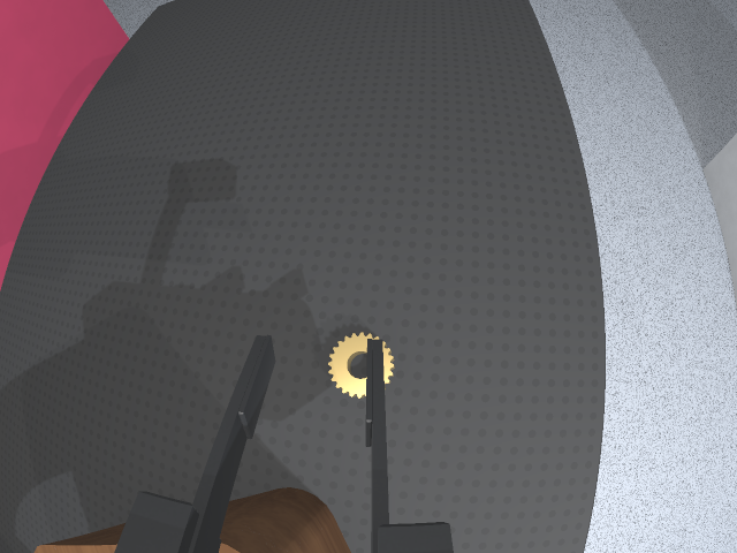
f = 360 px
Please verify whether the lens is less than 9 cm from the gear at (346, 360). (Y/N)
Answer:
N.
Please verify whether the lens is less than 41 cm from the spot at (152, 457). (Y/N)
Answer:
Y.
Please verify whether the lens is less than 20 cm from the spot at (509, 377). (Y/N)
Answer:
Y.
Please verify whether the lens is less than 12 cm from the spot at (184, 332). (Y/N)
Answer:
N.
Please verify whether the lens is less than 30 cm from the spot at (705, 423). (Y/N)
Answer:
N.
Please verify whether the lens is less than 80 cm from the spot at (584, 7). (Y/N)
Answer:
N.
